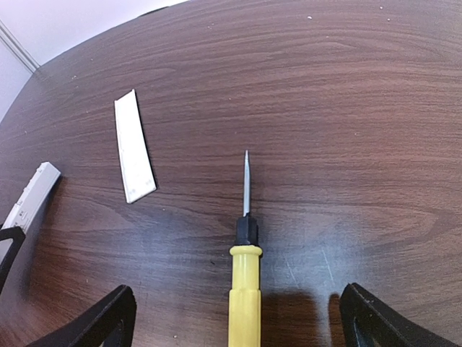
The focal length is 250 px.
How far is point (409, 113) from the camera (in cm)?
16.5
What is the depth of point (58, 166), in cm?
25.0
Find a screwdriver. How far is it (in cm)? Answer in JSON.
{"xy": [244, 324], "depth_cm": 11.5}
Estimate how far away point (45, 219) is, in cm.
21.5
